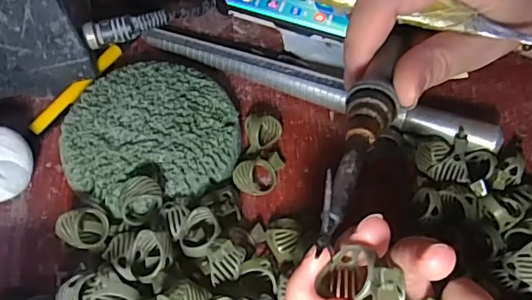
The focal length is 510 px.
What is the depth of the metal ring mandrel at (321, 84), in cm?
33.6
